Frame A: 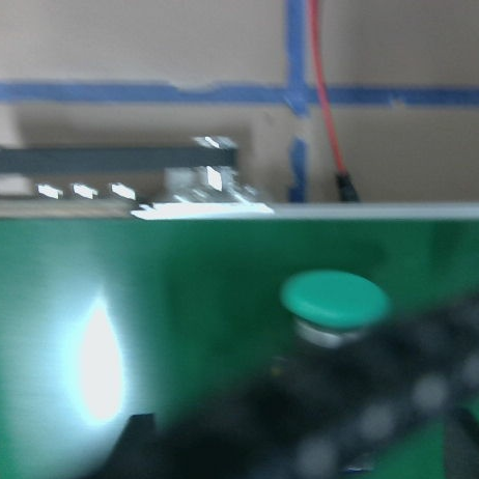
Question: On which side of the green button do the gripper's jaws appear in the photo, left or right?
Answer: Left.

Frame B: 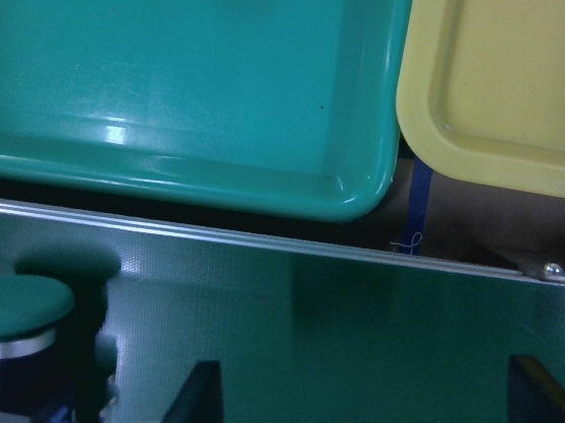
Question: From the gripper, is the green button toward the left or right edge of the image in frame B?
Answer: Left.

